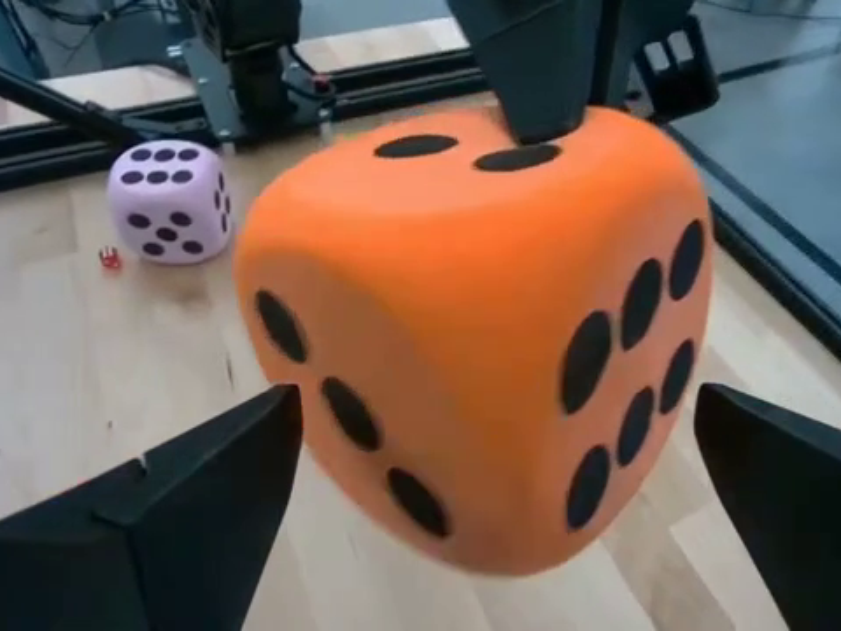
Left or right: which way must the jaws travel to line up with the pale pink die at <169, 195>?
left
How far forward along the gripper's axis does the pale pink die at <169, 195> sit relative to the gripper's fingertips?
35.7 cm
